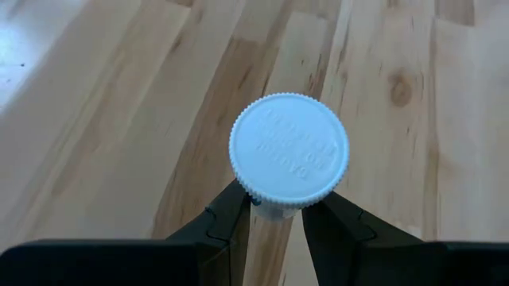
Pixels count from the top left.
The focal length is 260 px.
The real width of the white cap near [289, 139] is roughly 1.2 in.
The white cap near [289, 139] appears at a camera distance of 2.6 in.
